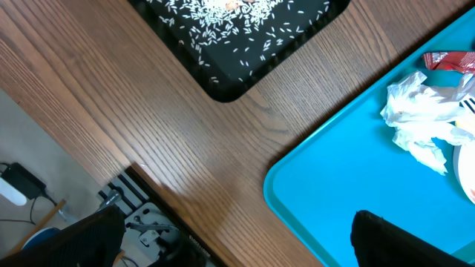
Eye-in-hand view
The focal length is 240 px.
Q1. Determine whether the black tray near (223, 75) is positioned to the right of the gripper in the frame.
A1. nope

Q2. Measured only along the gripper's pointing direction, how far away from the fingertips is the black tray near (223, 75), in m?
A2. approx. 0.232 m

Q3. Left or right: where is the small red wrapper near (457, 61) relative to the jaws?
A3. right

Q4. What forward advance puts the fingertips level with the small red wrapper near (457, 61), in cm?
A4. approx. 21.9 cm

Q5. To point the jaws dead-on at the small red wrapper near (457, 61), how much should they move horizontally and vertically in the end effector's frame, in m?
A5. 0.258 m right / 0.025 m up

